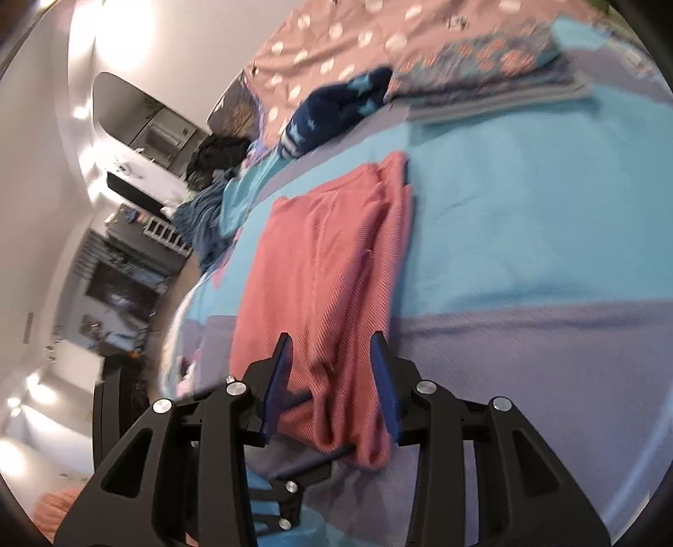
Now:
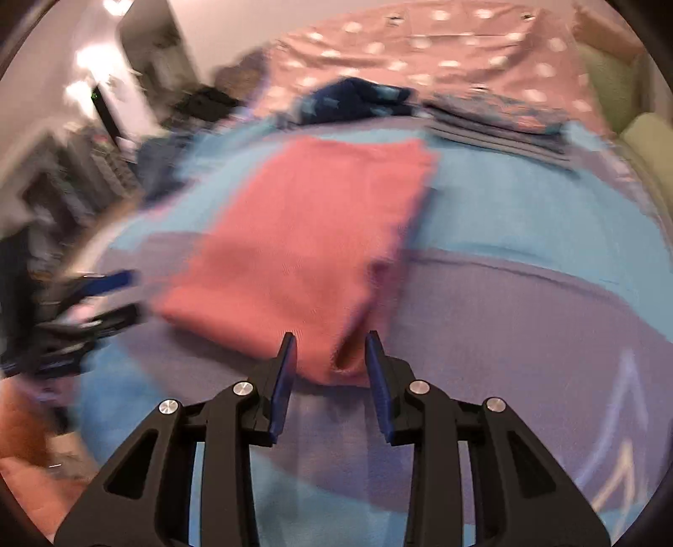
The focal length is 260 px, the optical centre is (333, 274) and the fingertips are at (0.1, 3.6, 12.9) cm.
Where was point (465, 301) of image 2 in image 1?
[468, 380]
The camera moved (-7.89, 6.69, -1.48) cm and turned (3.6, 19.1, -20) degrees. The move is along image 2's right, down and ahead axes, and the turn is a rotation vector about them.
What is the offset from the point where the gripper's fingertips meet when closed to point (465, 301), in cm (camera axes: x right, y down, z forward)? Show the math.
Match in image 1: (468, 380)
Lens distortion: large, but it mostly cancels out here
Without the rotation = (468, 380) rotated by (-3.6, -19.1, 20) degrees = (332, 413)
Parallax in x = 332 - 465 = -133 px
Pixels from centre = 332 - 333 = -1 px
Depth = (focal length * move right - pixels from centre * move ahead) / parallax = (260 * (-7.89) - (-1) * (-1.48)) / (-133) = (-2051.4 - 1.48) / (-133) = -2052.88 / (-133) = 15.4 cm
Right of the camera ~ 8.6 cm
Down from the camera ~ 1.8 cm
From the fingertips = (right, down, depth) - fingertips = (8.6, 1.8, 15.4) - (0.1, 3.6, 12.9) = (8.5, -1.8, 2.5) cm
Is that point where the fingertips would close? no
